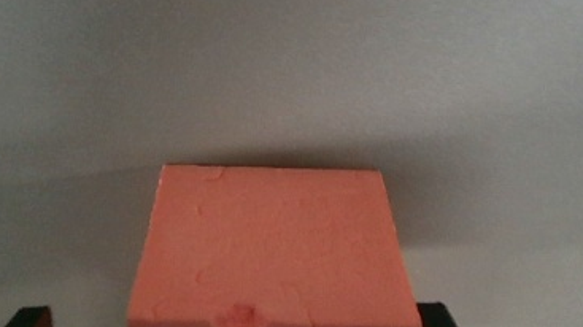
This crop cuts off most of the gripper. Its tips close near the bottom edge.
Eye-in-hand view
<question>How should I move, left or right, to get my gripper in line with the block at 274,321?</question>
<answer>My answer: right.</answer>
